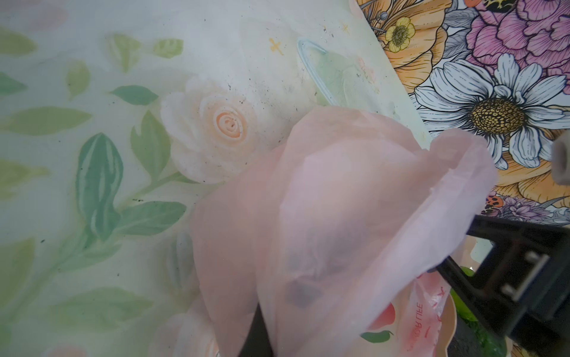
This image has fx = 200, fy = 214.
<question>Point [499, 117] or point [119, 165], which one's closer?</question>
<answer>Point [119, 165].</answer>
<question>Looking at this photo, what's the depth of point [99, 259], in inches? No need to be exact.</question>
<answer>Approx. 5 inches.</answer>
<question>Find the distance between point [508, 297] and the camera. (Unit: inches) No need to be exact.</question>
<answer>Approx. 4 inches.</answer>
